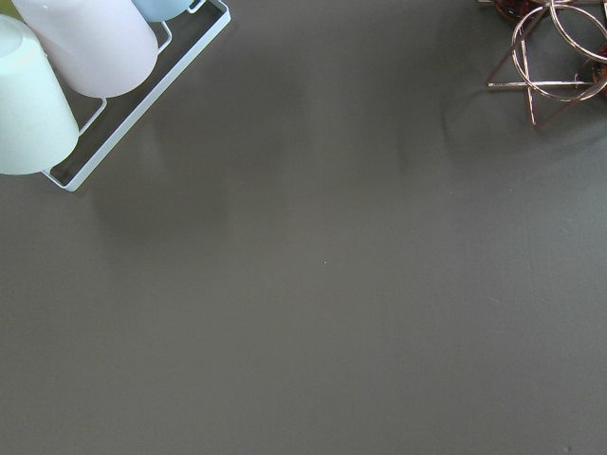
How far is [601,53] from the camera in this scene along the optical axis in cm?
41.6

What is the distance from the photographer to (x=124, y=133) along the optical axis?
1.349ft

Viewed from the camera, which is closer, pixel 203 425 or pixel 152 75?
pixel 203 425

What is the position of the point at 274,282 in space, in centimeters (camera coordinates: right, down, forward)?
(-2.6, 4.7, 38.9)

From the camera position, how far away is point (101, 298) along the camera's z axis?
0.387m

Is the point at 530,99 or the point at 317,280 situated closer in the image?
the point at 317,280

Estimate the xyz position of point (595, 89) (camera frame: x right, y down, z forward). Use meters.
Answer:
(0.251, -0.121, 0.378)

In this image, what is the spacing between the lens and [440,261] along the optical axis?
392 millimetres

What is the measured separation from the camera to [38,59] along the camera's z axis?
0.918ft

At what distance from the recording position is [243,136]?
0.410 metres

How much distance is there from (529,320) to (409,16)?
0.306 meters

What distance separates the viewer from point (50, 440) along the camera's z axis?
36.8cm

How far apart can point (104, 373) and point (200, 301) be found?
0.329 ft

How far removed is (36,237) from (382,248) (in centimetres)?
31.0

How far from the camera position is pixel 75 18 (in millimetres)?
275

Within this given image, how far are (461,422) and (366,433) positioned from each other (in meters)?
0.081

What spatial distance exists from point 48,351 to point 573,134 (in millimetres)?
512

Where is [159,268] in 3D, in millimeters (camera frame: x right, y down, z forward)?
(-128, 34, 391)

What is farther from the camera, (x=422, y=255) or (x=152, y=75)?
(x=152, y=75)

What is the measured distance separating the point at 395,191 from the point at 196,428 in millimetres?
268

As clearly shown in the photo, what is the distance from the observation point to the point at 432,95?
1.367 ft
